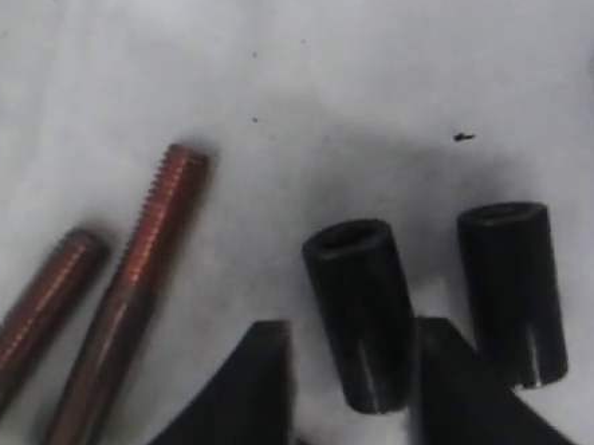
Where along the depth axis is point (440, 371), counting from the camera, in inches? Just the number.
3.7
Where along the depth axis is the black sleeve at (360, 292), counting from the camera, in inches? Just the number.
4.9
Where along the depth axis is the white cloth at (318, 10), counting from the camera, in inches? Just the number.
5.3
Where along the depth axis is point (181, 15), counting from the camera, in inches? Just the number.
5.2
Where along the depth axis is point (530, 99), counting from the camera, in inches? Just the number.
5.6
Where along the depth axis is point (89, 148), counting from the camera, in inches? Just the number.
5.3
